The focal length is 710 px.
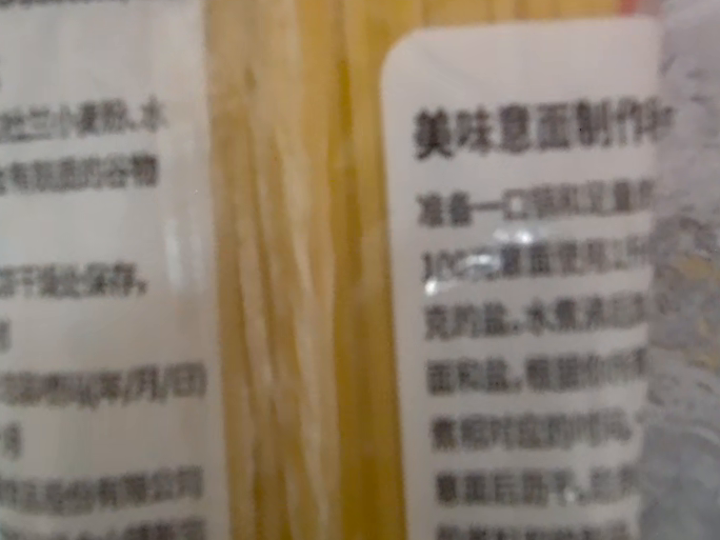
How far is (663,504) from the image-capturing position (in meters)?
0.104

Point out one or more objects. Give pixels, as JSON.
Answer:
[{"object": "red-ended bag", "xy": [280, 113]}]

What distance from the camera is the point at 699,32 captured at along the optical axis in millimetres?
93

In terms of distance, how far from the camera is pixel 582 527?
63mm

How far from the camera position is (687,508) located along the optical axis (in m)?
0.105

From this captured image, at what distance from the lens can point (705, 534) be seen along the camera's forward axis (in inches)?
4.14
